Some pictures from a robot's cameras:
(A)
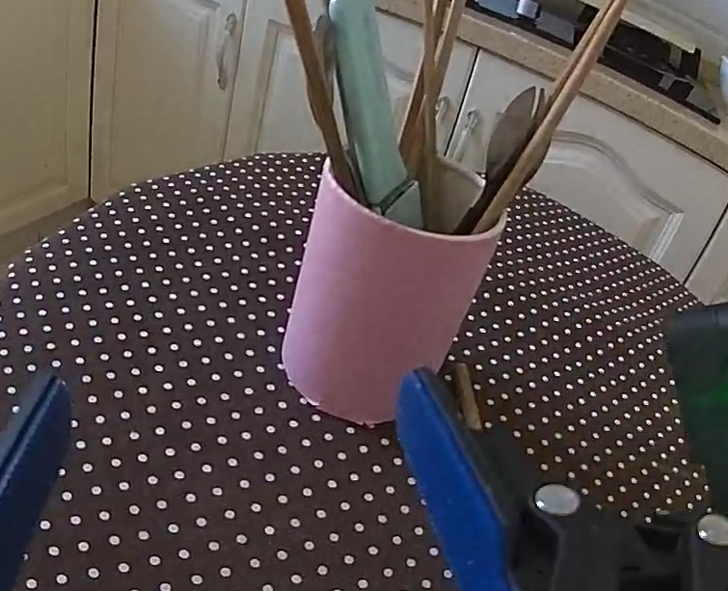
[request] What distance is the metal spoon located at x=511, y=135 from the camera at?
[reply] Around 0.246 m.
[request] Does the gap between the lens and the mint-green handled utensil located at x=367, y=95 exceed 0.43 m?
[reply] nope
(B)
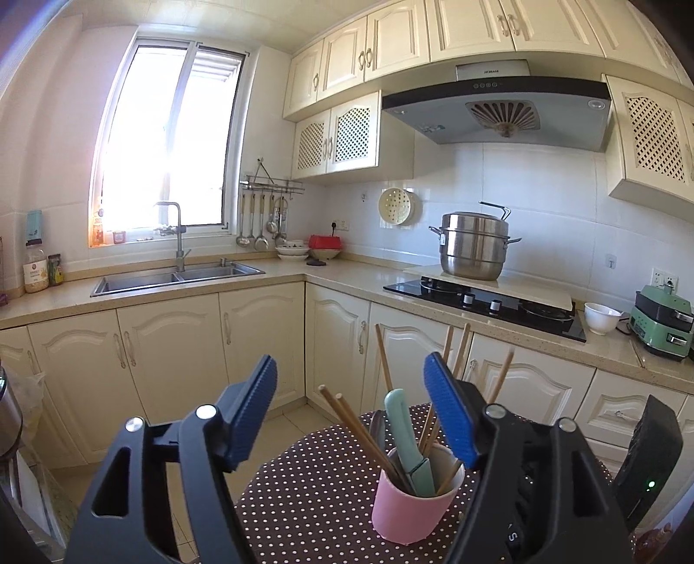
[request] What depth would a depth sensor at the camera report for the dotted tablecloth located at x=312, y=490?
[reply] About 0.272 m.
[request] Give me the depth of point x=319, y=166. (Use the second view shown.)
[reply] Roughly 1.503 m from the viewpoint.
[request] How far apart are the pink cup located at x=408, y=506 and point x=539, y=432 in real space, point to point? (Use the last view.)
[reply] It's about 0.183 m.
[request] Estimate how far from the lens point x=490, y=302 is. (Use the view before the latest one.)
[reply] Looks like 0.389 m.
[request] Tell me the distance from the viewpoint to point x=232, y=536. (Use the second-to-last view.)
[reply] About 0.219 m.
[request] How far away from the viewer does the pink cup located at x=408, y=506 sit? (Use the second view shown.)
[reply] That's 0.177 m.
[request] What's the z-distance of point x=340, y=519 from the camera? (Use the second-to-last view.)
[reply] 0.240 m, roughly.
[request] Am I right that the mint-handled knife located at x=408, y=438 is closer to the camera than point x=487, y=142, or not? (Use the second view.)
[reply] yep
